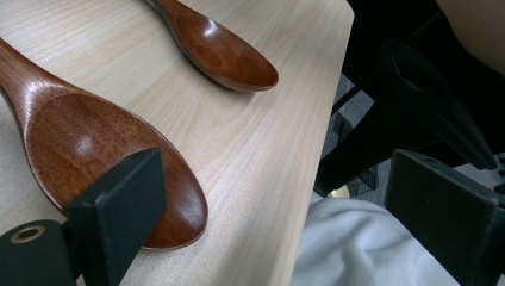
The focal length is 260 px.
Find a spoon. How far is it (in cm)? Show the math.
Position in the image: (81, 134)
Endpoints: (59, 208), (118, 106)
Apparent size = sqrt((118 - 59)**2 + (208 - 106)**2) = 118 px
Real size ~ 3.4 cm
Distance from the camera = focal length * real size / apparent size = 260 * 3.4 / 118 = 7.5 cm
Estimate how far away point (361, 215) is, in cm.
25.4
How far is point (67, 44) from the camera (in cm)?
11.1
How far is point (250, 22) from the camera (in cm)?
19.8
